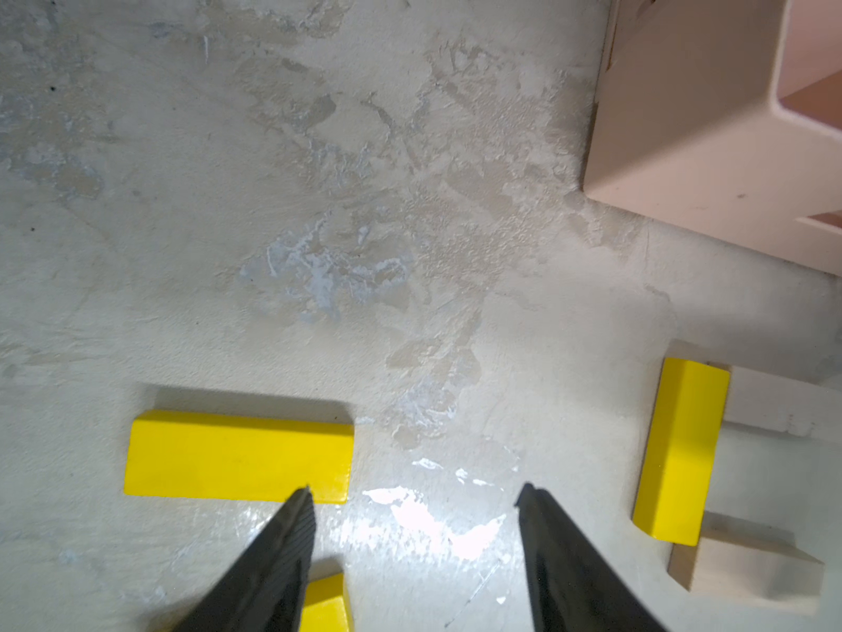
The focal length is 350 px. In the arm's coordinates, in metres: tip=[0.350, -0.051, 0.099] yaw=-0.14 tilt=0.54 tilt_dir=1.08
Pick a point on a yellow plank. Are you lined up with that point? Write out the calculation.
Yellow plank: at (197, 455)
Going straight down, the gripper lands at: (396, 422)
Gap right in the image: about -0.085 m
Gap up in the image: about -0.005 m
Image right, in the arm's axes = (cos(yaw), sin(yaw)) = (cos(-0.14), sin(-0.14)) = (0.990, -0.140)
Image up, in the arm's axes = (-sin(yaw), cos(yaw)) = (0.140, 0.990)
Move = gap right * image right + gap up * image up = -0.085 * (0.990, -0.140) + (-0.005) * (0.140, 0.990) = (-0.085, 0.007) m
Goal = tip + move = (0.350, -0.051) + (-0.085, 0.007) = (0.265, -0.044) m
Length of the move = sqrt((-0.085)^2 + 0.007^2) = 0.085 m
Lined up (within 0.02 m)? 0.085 >= 0.02, so no
